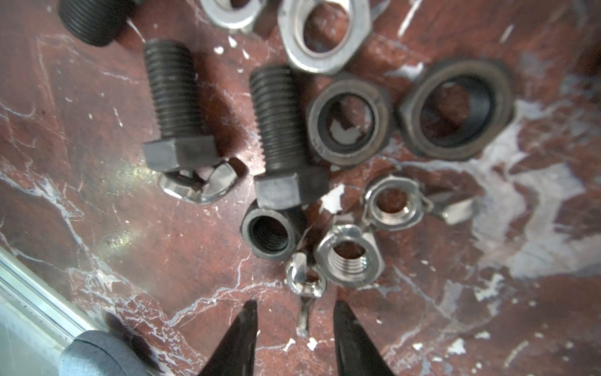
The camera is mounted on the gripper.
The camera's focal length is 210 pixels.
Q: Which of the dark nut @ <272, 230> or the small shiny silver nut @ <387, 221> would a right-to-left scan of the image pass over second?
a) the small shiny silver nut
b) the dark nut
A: b)
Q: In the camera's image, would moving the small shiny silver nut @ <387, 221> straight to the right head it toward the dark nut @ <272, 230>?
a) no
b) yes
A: a)
